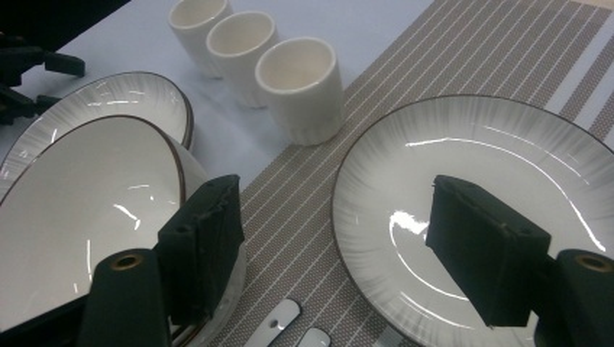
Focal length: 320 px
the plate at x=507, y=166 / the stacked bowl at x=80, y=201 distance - 28.5 centimeters
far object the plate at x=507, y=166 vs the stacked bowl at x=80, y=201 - The plate
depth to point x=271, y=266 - 23.1 centimeters
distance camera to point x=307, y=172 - 26.6 centimeters
